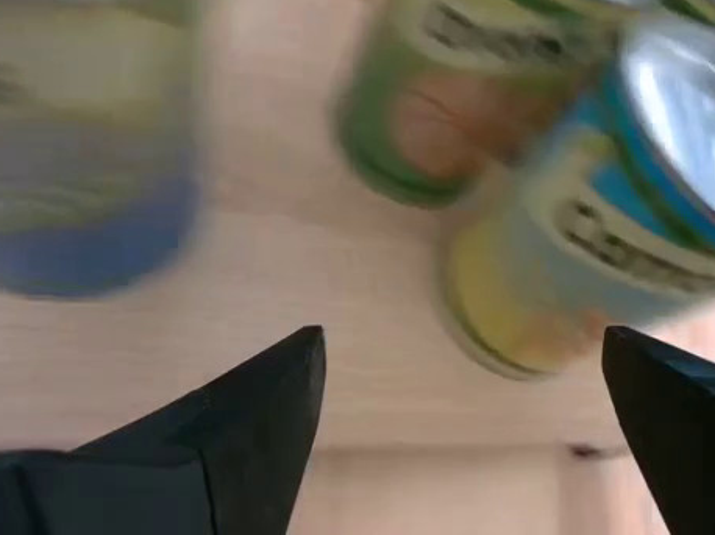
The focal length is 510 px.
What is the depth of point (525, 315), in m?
0.15
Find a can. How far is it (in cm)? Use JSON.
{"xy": [679, 197], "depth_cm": 10.3}
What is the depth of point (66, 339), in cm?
12.8
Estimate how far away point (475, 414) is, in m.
0.17
